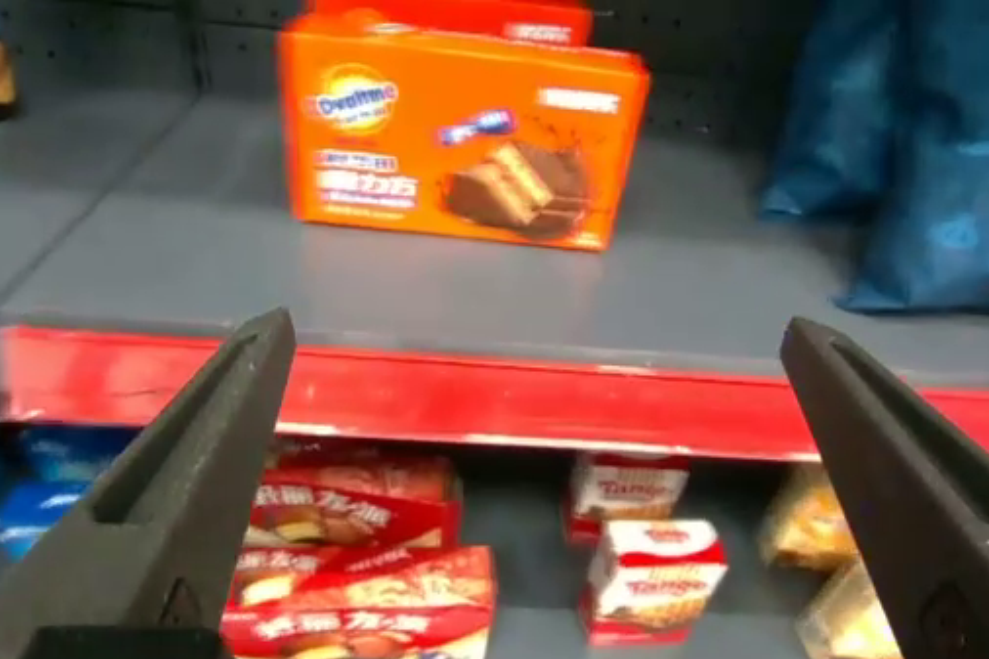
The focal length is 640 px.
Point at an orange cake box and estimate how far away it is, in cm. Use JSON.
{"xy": [458, 135], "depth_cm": 33.6}
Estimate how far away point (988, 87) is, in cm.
31.0
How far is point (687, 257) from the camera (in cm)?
37.8
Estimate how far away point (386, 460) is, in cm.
57.4
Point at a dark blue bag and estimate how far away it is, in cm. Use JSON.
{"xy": [833, 157], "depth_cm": 42.3}
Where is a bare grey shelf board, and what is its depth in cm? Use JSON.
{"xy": [190, 253], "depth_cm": 31.4}
